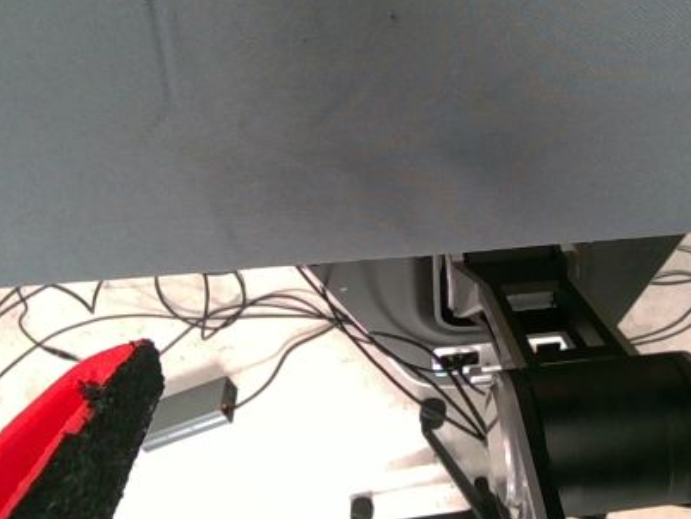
### Looking at this photo, would you say pixel (238, 506) is nearer to the camera than pixel (164, 220)?
No

### Which sits in front relative to the camera, pixel (188, 150) or pixel (324, 305)? Reply in plain English.
Of pixel (188, 150) and pixel (324, 305), the shallower in depth is pixel (188, 150).

### Depth reading at pixel (611, 110) (millimetres)? Reply in plain English.
Pixel (611, 110) has a depth from the camera of 208 millimeters.

### Tell me which of pixel (456, 19) and pixel (136, 234) sits nearer to the lens. Reply in plain English.
In the depth comparison of pixel (456, 19) and pixel (136, 234), the closer one is pixel (456, 19).

